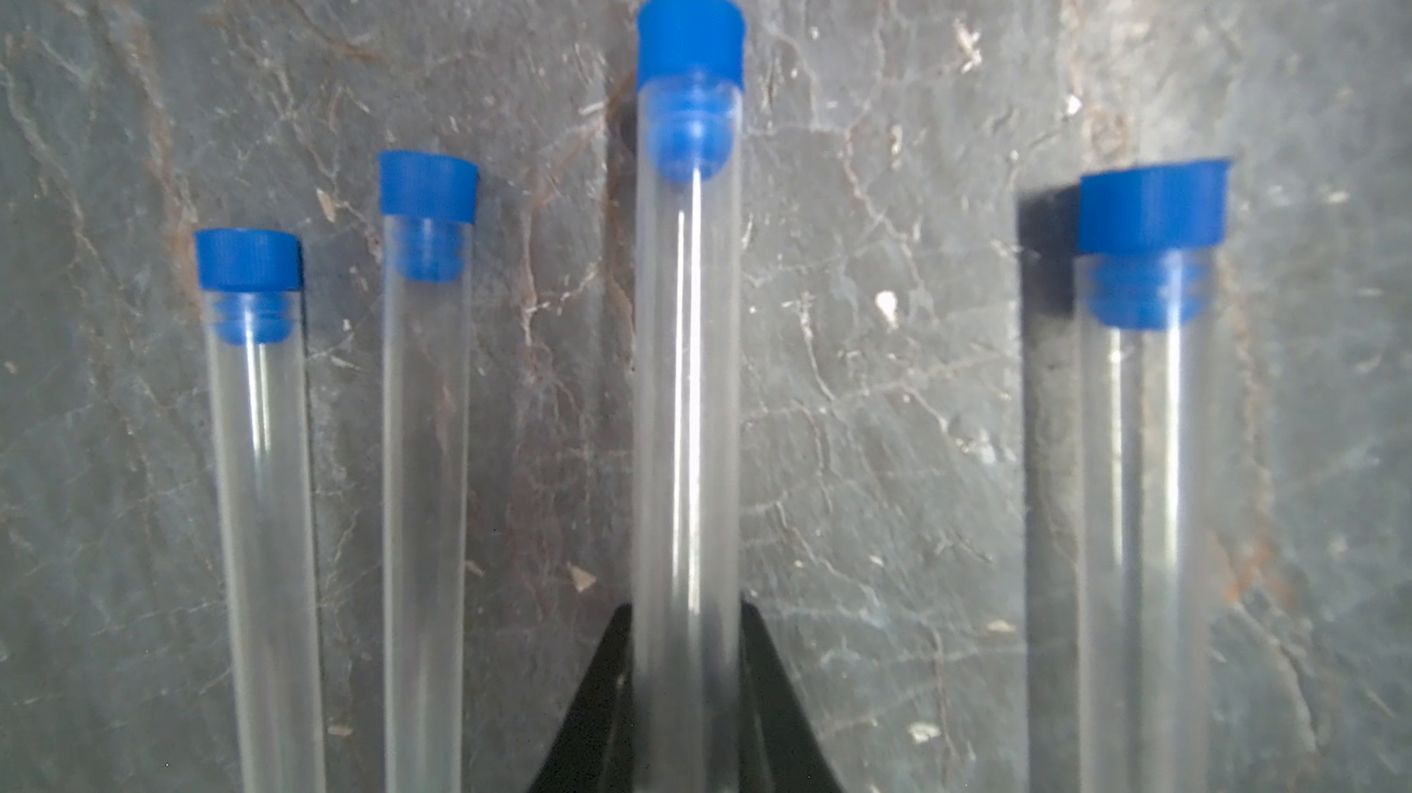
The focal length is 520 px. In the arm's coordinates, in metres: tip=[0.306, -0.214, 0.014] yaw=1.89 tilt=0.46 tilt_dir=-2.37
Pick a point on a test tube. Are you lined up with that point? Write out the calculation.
Test tube: at (249, 260)
Spot straight below the gripper: (689, 624)
Offset right in the image ~ -0.083 m
Offset up in the image ~ 0.064 m
Image right, in the arm's axes = (cos(yaw), sin(yaw)) = (cos(1.89), sin(1.89)) = (-0.314, 0.949)
Image up, in the arm's axes = (-sin(yaw), cos(yaw)) = (-0.949, -0.314)
Move = offset right * image right + offset up * image up = -0.083 * (-0.314, 0.949) + 0.064 * (-0.949, -0.314) = (-0.035, -0.099) m
Target = tip + move = (0.306, -0.214) + (-0.035, -0.099) = (0.271, -0.313) m
Distance to move = sqrt((-0.035)**2 + (-0.099)**2) = 0.105 m
Lined up (within 0.02 m)? 0.105 >= 0.02, so no
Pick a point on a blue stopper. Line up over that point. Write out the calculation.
Blue stopper: at (430, 186)
Spot straight below the gripper: (689, 624)
Offset right in the image ~ -0.044 m
Offset up in the image ~ 0.075 m
Image right, in the arm's axes = (cos(yaw), sin(yaw)) = (cos(1.89), sin(1.89)) = (-0.314, 0.949)
Image up, in the arm's axes = (-sin(yaw), cos(yaw)) = (-0.949, -0.314)
Move = offset right * image right + offset up * image up = -0.044 * (-0.314, 0.949) + 0.075 * (-0.949, -0.314) = (-0.057, -0.065) m
Target = tip + move = (0.306, -0.214) + (-0.057, -0.065) = (0.249, -0.279) m
Distance to move = sqrt((-0.057)**2 + (-0.065)**2) = 0.086 m
Lined up already (within 0.02 m)? 0.086 >= 0.02, so no
